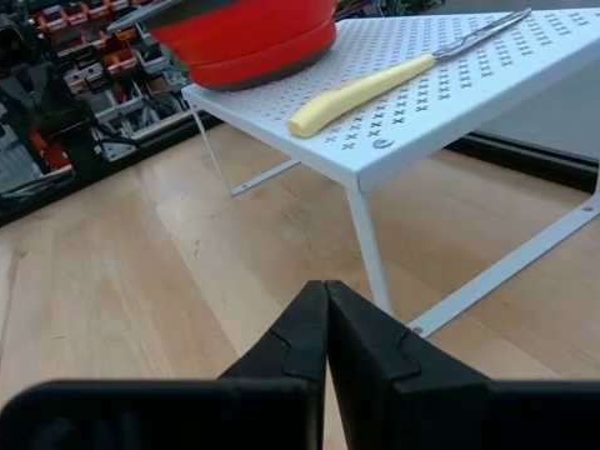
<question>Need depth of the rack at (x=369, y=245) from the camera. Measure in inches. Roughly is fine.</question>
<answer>8 inches</answer>
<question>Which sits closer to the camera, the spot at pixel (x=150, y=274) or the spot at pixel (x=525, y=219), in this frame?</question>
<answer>the spot at pixel (x=525, y=219)</answer>
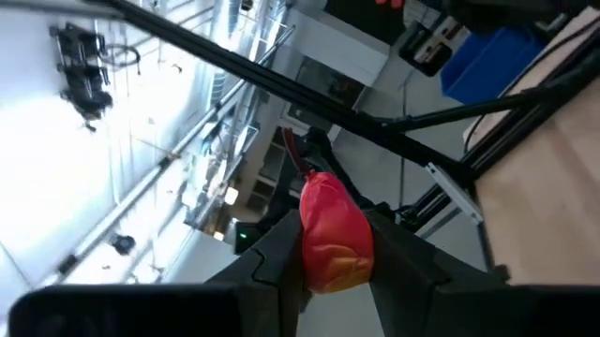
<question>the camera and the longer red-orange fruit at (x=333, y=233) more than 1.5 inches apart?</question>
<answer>yes</answer>
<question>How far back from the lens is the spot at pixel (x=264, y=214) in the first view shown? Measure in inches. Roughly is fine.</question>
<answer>17 inches</answer>
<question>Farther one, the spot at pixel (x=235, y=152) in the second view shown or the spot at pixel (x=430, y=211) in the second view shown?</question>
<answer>the spot at pixel (x=235, y=152) in the second view shown</answer>
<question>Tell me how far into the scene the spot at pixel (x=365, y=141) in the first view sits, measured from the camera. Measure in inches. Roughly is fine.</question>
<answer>8 inches</answer>
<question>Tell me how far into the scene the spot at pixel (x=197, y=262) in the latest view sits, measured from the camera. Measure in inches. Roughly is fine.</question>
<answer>192 inches</answer>
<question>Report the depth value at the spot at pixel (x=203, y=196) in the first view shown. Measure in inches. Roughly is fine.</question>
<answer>20 inches</answer>
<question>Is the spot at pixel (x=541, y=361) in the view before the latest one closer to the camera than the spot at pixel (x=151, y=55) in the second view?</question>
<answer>yes</answer>
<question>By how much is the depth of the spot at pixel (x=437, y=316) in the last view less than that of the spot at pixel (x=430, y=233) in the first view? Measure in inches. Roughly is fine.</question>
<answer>11 inches</answer>
